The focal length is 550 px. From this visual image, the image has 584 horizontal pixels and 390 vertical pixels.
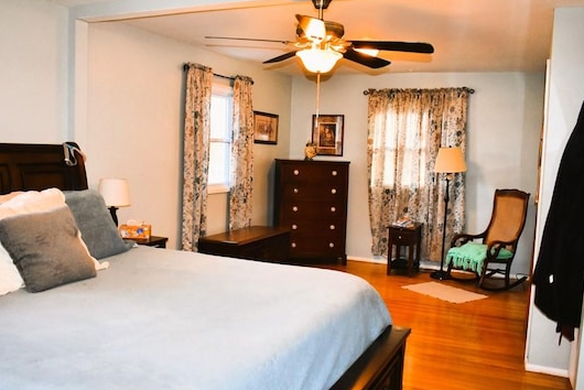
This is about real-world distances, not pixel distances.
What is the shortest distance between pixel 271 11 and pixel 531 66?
11.7ft

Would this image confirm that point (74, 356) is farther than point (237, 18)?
No

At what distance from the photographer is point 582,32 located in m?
3.66

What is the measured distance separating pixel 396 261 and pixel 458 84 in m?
2.36

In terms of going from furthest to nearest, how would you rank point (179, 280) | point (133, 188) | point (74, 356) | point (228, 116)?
point (228, 116) → point (133, 188) → point (179, 280) → point (74, 356)

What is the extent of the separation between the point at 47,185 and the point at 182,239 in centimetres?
181

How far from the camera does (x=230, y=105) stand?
623 cm

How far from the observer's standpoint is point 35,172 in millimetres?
3636

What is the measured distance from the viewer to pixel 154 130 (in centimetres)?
503

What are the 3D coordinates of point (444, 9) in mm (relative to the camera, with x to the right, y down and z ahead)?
(1078, -1312, 3948)

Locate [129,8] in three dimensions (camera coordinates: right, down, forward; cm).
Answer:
(-113, -130, 380)

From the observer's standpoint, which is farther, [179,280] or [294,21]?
[294,21]

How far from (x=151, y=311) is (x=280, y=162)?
5.02 m

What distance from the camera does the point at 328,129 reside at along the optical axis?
7.65 m

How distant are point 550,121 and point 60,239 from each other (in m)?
3.13

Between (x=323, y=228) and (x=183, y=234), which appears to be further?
(x=323, y=228)

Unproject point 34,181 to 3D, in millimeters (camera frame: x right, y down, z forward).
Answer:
(-1730, -93, 3615)

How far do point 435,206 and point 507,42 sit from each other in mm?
2533

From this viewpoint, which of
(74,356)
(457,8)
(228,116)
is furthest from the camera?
(228,116)

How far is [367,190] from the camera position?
7.49 meters

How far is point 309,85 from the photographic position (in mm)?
7720

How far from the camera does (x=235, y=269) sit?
9.81 feet

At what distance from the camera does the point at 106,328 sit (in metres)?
1.94
